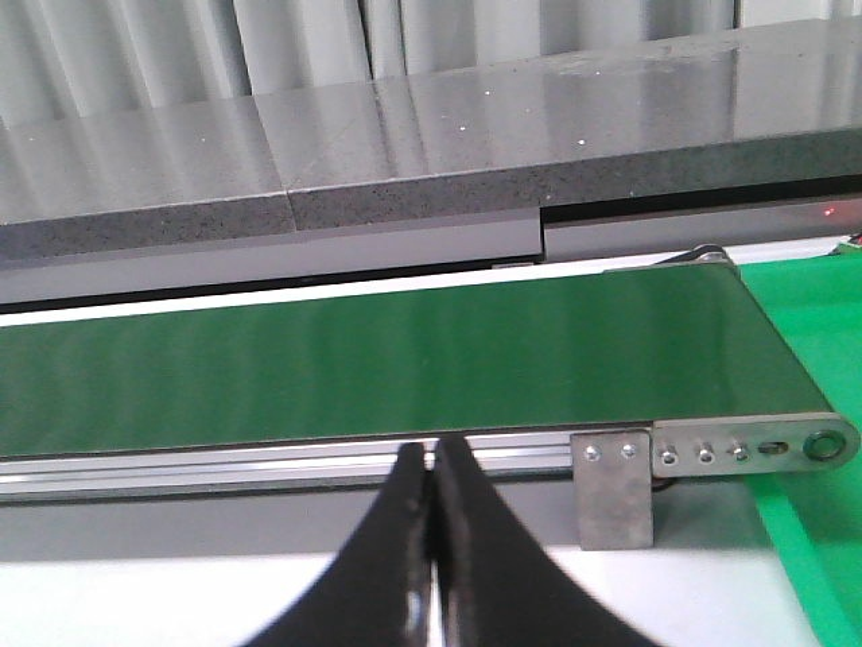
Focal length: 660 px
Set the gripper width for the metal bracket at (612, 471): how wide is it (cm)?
3 cm.

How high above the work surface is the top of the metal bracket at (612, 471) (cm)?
7 cm.

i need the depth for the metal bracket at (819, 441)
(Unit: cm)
28 cm.

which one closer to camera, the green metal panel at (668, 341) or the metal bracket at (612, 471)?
The metal bracket.

